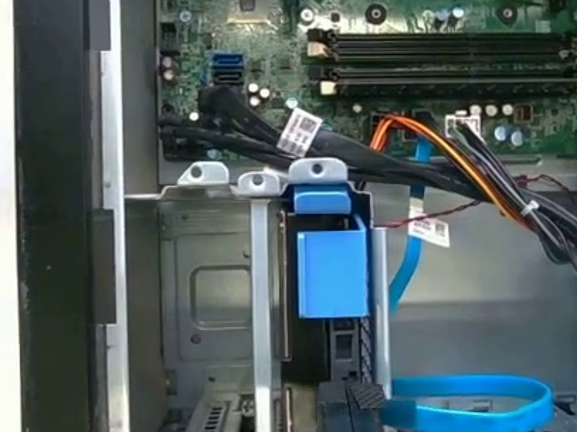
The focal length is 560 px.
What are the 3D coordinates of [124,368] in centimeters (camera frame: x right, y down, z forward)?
(-4.6, 4.3, 16.1)

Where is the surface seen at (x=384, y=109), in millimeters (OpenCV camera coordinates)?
(50, -55, 288)

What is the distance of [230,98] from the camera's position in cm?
25.4

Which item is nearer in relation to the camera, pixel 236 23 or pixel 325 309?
pixel 325 309

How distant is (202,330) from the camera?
32.5 centimetres

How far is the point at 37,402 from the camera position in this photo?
0.153 metres

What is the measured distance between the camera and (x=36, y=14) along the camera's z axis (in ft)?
0.493

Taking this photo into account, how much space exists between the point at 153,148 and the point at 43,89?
13.9 cm

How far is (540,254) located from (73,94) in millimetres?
280

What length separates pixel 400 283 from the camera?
261mm

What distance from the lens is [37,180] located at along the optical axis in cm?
15.1

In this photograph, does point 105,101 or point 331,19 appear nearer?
point 105,101

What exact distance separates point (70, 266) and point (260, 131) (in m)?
0.118

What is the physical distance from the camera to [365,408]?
0.486 ft

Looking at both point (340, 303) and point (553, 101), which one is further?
point (553, 101)

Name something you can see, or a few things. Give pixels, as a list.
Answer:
- blue data cable (471,401)

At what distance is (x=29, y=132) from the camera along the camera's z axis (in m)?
0.151

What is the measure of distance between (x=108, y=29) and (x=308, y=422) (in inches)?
5.10
